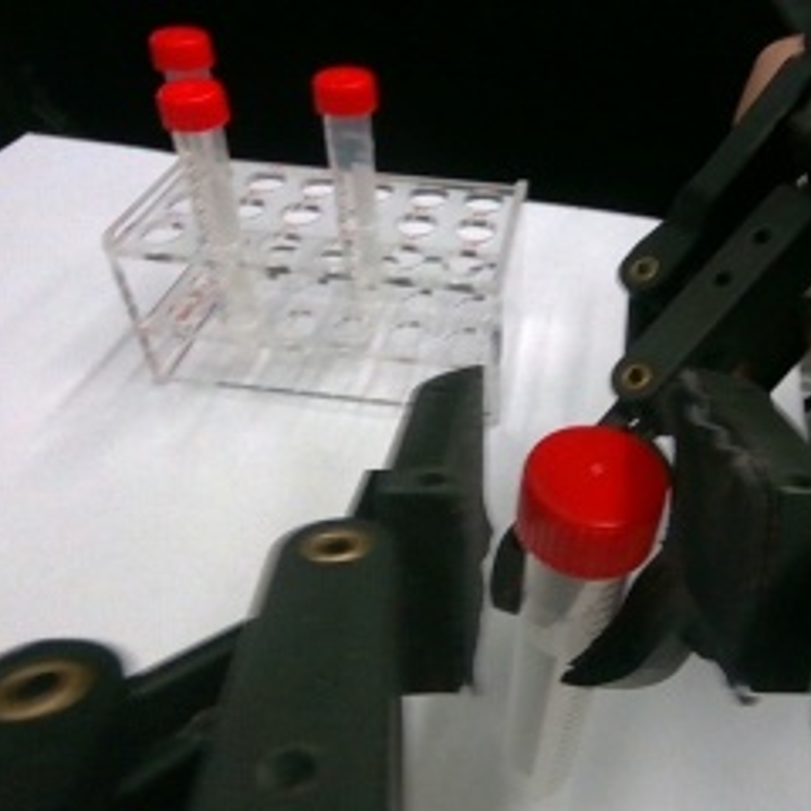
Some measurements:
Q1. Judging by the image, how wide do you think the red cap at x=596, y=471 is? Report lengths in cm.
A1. Roughly 2.0 cm.

